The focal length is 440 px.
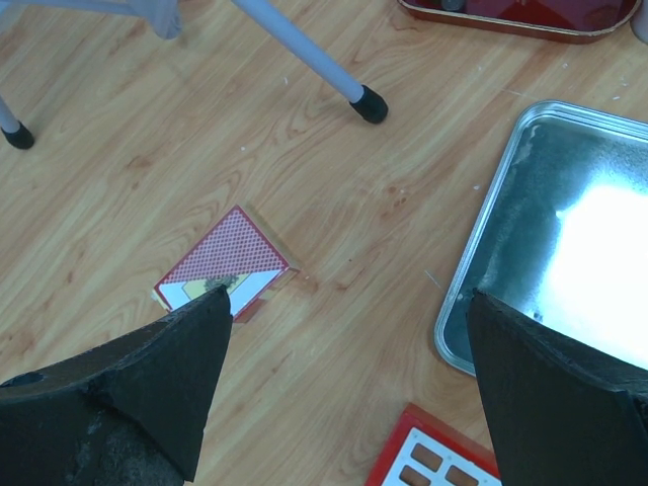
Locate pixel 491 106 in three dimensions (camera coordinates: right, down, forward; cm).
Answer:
(11.8, -9.6, 30.1)

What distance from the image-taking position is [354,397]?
294 millimetres

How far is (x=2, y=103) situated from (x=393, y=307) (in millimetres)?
357

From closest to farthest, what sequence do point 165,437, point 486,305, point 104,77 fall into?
point 165,437 < point 486,305 < point 104,77

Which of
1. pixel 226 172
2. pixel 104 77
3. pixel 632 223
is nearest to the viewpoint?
pixel 632 223

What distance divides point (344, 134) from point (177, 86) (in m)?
0.162

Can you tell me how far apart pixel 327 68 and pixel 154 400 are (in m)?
0.241

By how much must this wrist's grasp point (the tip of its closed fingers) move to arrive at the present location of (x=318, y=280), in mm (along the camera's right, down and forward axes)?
(-12, 8, 168)

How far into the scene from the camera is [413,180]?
30.9 centimetres

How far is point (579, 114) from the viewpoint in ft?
0.908

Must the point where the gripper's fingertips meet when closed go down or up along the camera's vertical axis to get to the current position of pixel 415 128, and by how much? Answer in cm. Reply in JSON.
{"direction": "up", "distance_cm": 10.2}

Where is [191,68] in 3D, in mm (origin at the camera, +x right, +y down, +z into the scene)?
(-114, -151, 387)

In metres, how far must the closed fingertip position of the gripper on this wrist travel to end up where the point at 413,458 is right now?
0.148

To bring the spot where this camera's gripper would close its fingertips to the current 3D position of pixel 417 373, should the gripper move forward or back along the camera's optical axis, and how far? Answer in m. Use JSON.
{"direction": "forward", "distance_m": 0.135}

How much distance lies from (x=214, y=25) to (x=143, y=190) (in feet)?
0.514

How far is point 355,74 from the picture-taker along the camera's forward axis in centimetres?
33.8

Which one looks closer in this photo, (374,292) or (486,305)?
(486,305)

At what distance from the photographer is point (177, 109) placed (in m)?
0.383

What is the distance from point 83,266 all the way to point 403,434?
0.298m

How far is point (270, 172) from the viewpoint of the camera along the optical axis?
34.5cm

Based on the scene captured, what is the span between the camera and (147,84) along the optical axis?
0.398 metres

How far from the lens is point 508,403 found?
0.108 m

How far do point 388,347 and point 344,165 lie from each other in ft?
0.445

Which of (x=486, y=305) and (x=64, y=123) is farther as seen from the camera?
(x=64, y=123)

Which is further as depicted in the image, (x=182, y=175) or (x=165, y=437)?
(x=182, y=175)

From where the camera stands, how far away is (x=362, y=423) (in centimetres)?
28.9

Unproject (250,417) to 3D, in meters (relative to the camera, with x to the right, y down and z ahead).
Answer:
(-0.052, 0.125, 0.314)
